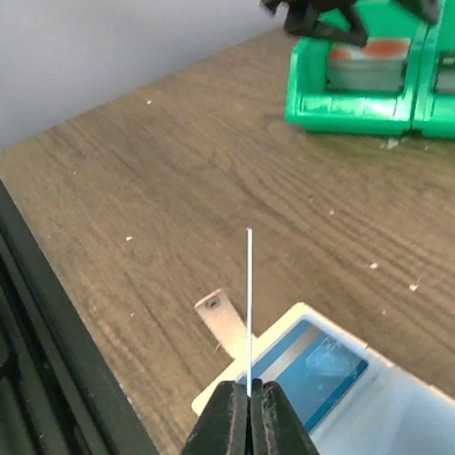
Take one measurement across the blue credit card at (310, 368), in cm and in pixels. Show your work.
Real span ≈ 5.5 cm
Edge pixels: (280, 338), (340, 399)
Span in pixels = √((340 - 280)² + (399 - 338)²) = 86 px
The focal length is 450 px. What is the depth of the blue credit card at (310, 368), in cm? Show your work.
Distance = focal length × real span / span in pixels = 450 × 5.5 / 86 = 28.8 cm
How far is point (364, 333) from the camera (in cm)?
29.9
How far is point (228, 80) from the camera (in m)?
0.60
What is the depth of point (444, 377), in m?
0.27
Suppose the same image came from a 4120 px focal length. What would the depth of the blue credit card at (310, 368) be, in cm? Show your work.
Distance = focal length × real span / span in pixels = 4120 × 5.5 / 86 = 263.5 cm
